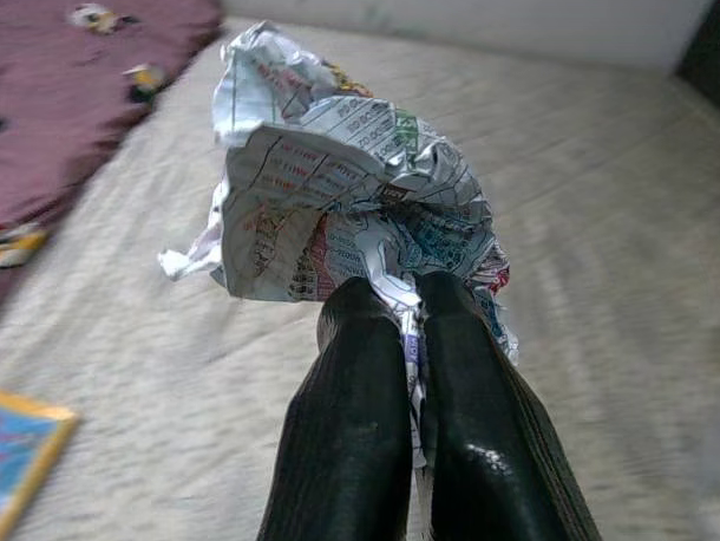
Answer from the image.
the crumpled printed paper at (334, 181)/the surface at (203, 378) closer to camera: the crumpled printed paper at (334, 181)
the surface at (222, 438)/the surface at (57, 66) closer to camera: the surface at (222, 438)
the surface at (398, 122)/the surface at (705, 386) closer to camera: the surface at (398, 122)
the surface at (80, 435)/the surface at (662, 425) closer to camera: the surface at (80, 435)
